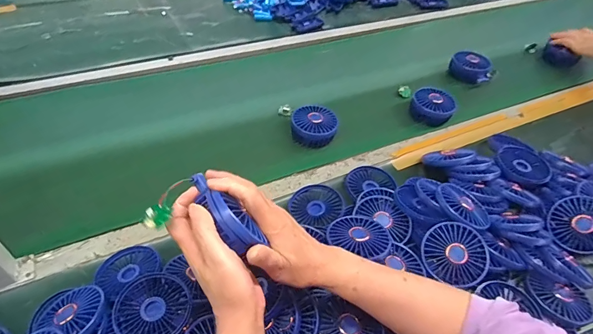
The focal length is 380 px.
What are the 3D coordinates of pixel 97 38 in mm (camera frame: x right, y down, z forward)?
(-471, -303, 876)

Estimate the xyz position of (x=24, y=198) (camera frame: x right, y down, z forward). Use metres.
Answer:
(-0.409, 0.047, 0.540)

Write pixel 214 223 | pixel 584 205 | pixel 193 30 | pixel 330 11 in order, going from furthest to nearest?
pixel 330 11
pixel 193 30
pixel 584 205
pixel 214 223

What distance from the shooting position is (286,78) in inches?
33.23

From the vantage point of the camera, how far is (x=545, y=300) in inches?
21.32

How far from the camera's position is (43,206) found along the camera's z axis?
55.9 cm

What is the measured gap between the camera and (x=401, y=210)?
58.1 cm

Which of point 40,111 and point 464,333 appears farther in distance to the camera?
point 40,111

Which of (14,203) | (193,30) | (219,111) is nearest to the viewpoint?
(14,203)

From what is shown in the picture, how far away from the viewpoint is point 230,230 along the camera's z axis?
350 millimetres

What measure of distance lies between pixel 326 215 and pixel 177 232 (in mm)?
283

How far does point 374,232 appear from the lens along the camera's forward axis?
53.5 cm

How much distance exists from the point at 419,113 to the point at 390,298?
49.3cm

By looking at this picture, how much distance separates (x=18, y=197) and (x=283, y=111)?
48.1 centimetres

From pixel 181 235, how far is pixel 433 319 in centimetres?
28.5

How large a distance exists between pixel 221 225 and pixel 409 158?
45.5 centimetres

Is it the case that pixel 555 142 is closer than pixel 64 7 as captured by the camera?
Yes

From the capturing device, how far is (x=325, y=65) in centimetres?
96.0

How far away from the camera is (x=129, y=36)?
0.896 metres

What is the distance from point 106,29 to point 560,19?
4.725 feet

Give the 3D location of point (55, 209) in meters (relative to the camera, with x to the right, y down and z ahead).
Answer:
(-0.383, 0.067, 0.572)

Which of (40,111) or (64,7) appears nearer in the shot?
(40,111)

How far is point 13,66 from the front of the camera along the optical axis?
2.515ft
